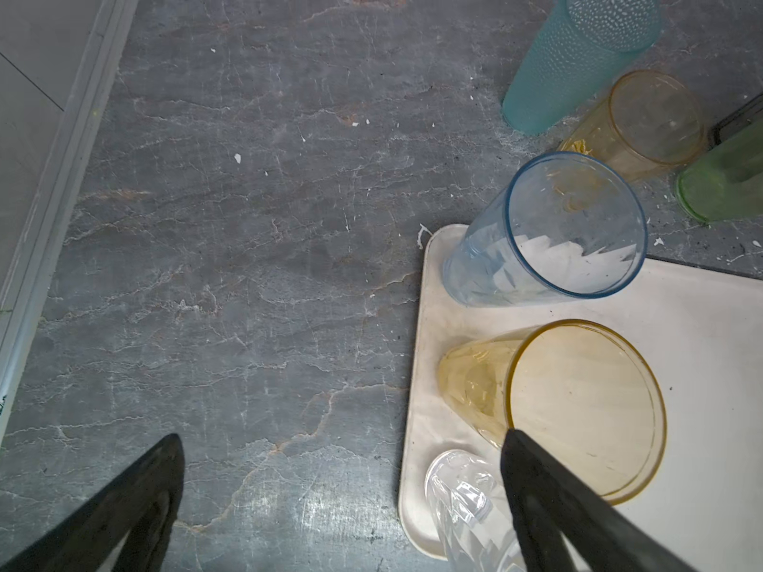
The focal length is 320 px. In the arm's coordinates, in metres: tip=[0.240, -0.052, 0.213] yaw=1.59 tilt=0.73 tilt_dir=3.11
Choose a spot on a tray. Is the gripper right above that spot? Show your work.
Tray: pixel (712, 326)
Going straight down, the gripper lands at: (332, 393)
Gap right in the image ≈ 0.380 m
Gap up in the image ≈ 0.054 m
Image right, in the arm's axes = (cos(yaw), sin(yaw)) = (cos(1.59), sin(1.59)) = (-0.019, 1.000)
Image up, in the arm's axes = (-sin(yaw), cos(yaw)) = (-1.000, -0.019)
Move = gap right · image right + gap up · image up = 0.380 · (-0.019, 1.000) + 0.054 · (-1.000, -0.019) = (-0.061, 0.379) m
Target = tip + move = (0.240, -0.052) + (-0.061, 0.379) = (0.179, 0.327) m
Length of the move = √((-0.061)² + 0.379²) = 0.384 m
Lined up (within 0.02 m)? 0.384 ≥ 0.02, so no
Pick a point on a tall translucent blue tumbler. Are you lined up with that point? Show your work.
Tall translucent blue tumbler: pixel (594, 34)
Going straight down, the gripper lands at: (332, 393)
Gap right in the image ≈ 0.202 m
Gap up in the image ≈ 0.254 m
Image right, in the arm's axes = (cos(yaw), sin(yaw)) = (cos(1.59), sin(1.59)) = (-0.019, 1.000)
Image up, in the arm's axes = (-sin(yaw), cos(yaw)) = (-1.000, -0.019)
Move = gap right · image right + gap up · image up = 0.202 · (-0.019, 1.000) + 0.254 · (-1.000, -0.019) = (-0.258, 0.197) m
Target = tip + move = (0.240, -0.052) + (-0.258, 0.197) = (-0.018, 0.145) m
Length of the move = √((-0.258)² + 0.197²) = 0.325 m
Lined up (within 0.02 m)? 0.325 ≥ 0.02, so no
